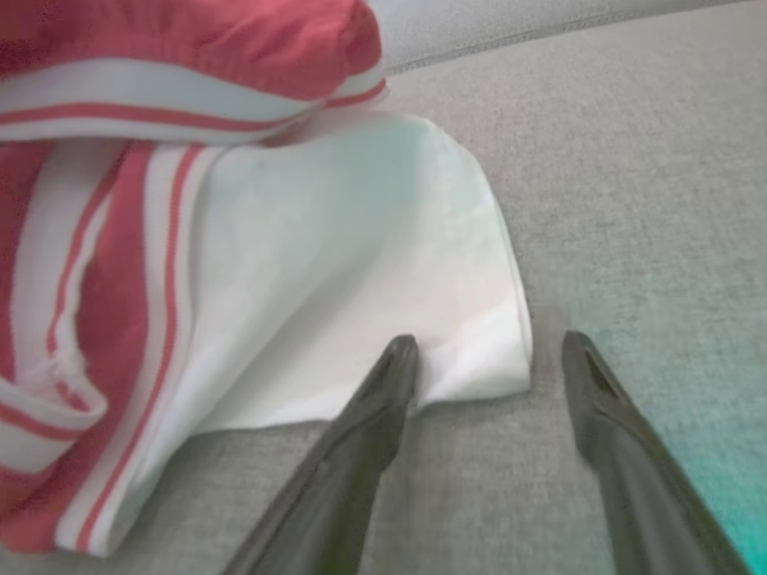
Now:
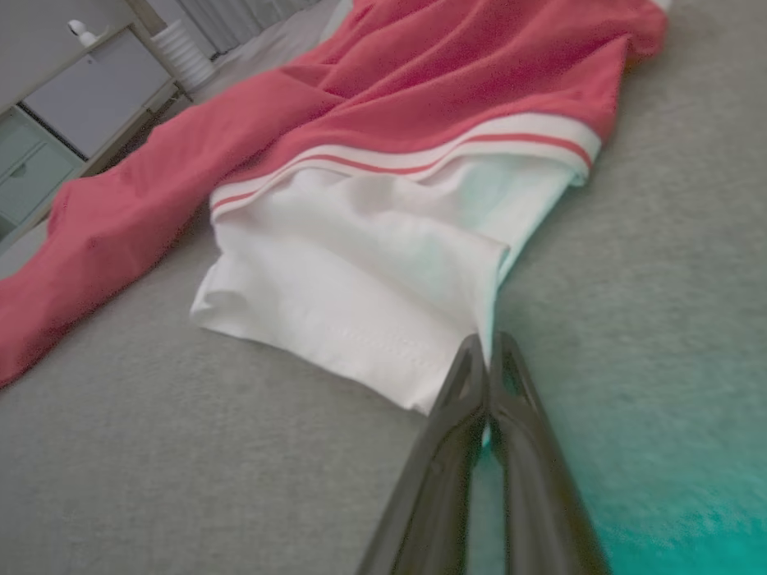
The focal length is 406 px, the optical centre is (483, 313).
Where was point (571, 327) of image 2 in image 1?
moved
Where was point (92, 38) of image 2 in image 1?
out of view
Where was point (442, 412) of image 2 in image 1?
on the gripper
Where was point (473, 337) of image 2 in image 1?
on the gripper
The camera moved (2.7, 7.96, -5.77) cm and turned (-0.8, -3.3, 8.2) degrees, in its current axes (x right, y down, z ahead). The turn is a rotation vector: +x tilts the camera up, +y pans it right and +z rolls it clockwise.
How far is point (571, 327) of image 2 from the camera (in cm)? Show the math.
In image 1: it moved, so can't triangulate
Depth ~ 9.9 cm
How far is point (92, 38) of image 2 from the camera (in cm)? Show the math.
In image 1: out of view, so can't triangulate
Depth ~ 204.1 cm
